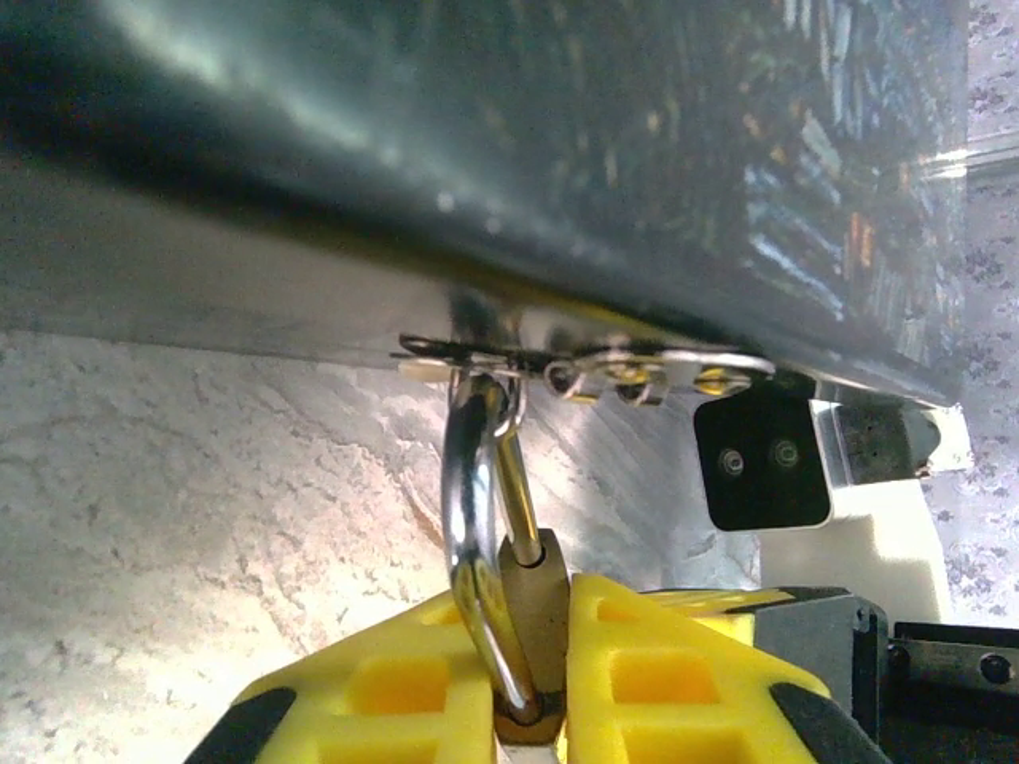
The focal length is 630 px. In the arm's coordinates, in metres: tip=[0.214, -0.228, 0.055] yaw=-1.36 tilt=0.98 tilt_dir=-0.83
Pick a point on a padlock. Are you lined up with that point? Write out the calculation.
Padlock: pixel (530, 586)
Going straight down, the gripper lands at: (354, 565)
Gap right in the picture ~ -0.005 m, after correcting for the viewing angle (in raw pixels, the point is right of the landing spot)
Gap up in the picture ~ 0.007 m, after correcting for the viewing angle (in raw pixels, the point is below the landing spot)
Picture right, in the arm's axes = (cos(yaw), sin(yaw)) = (cos(-1.36), sin(-1.36)) = (0.209, -0.978)
Picture up, in the arm's axes = (-sin(yaw), cos(yaw)) = (0.978, 0.209)
Move = gap right * picture right + gap up * picture up = -0.005 * (0.209, -0.978) + 0.007 * (0.978, 0.209) = (0.006, 0.006) m
Goal = tip + move = (0.214, -0.228) + (0.006, 0.006) = (0.220, -0.222) m
Length of the move = sqrt(0.006**2 + 0.006**2) = 0.008 m
Lined up (within 0.02 m)? 0.008 < 0.02, so yes
